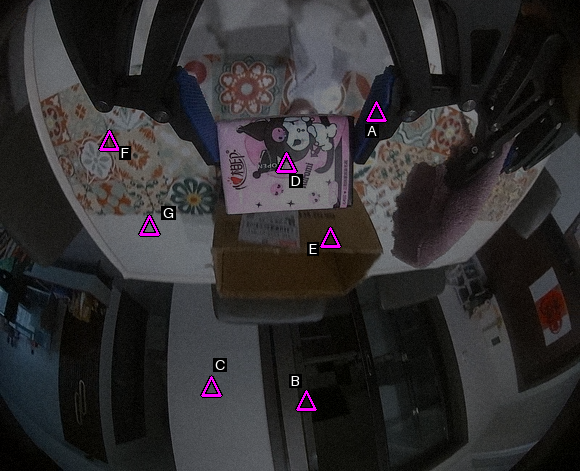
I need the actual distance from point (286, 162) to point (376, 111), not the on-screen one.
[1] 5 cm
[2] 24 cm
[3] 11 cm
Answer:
1
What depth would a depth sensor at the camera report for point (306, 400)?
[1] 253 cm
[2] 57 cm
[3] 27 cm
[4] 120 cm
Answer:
4
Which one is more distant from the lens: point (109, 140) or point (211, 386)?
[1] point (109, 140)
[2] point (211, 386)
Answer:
2
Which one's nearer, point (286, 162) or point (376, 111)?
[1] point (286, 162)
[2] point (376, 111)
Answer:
2
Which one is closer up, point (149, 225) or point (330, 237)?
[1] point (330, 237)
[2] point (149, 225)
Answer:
1
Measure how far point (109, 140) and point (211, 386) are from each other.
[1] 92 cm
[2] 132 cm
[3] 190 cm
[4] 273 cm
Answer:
2
